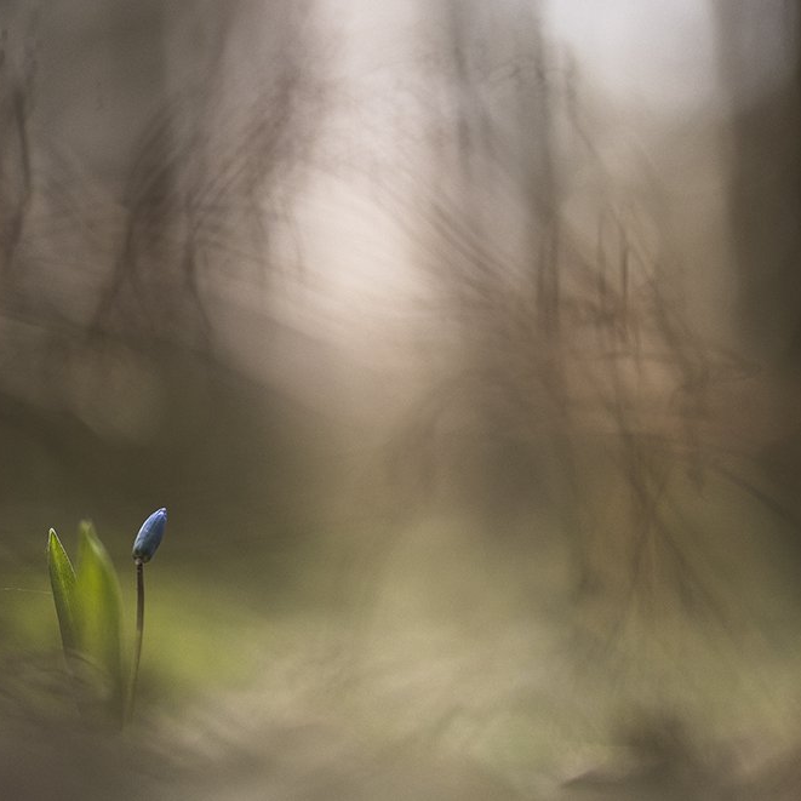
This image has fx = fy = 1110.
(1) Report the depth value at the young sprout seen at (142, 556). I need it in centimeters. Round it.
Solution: Roughly 40cm.
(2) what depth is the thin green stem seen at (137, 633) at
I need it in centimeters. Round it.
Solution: Roughly 40cm.
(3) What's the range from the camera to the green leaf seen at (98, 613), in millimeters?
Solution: Roughly 401mm.
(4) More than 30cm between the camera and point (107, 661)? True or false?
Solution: True.
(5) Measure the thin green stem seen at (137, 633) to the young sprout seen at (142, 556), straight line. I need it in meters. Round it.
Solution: Roughly 0.03m.
